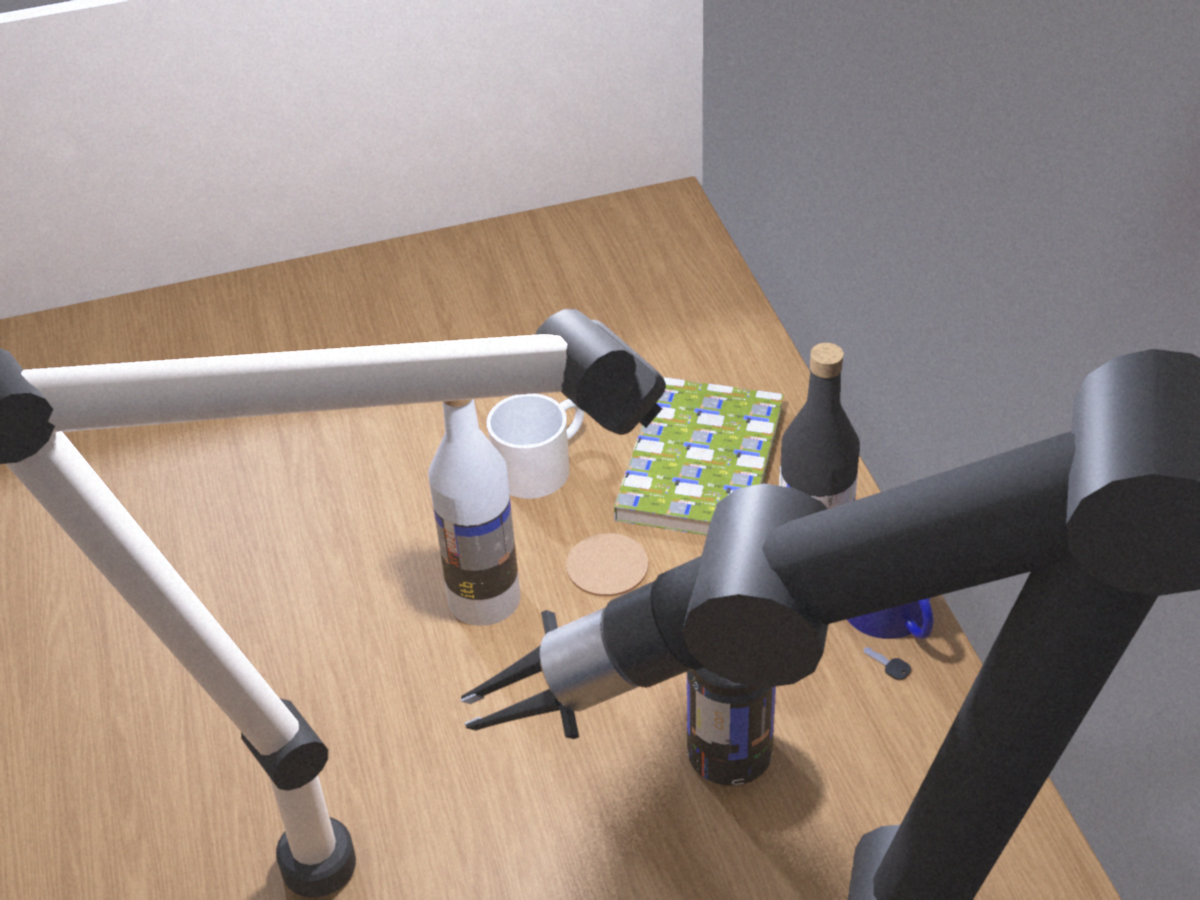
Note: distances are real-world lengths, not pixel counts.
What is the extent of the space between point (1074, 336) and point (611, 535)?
1.491 m

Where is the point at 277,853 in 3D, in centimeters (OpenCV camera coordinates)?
(-28.8, 36.1, 151.9)

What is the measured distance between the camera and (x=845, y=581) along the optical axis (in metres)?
1.092

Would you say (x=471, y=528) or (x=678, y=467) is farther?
(x=678, y=467)

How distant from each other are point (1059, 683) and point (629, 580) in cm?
75.7

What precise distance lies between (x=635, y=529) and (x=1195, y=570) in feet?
3.059

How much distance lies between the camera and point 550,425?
1.899 m

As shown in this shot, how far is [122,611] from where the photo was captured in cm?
177.7

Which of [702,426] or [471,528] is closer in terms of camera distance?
[471,528]

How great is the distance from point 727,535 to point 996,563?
8.16 inches

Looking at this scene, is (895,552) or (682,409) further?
(682,409)

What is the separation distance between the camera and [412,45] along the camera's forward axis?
2046 mm

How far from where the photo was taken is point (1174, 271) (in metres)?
3.143

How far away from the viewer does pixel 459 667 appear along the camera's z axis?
5.595 feet

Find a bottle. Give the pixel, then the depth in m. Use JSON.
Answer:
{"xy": [474, 520], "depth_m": 1.635}

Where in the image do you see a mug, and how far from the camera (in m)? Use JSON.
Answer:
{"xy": [533, 428], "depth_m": 1.912}

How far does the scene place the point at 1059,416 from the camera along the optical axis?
2877 mm

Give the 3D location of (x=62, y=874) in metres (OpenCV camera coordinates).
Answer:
(-0.491, 0.387, 1.551)

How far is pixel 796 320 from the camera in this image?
3.086 metres
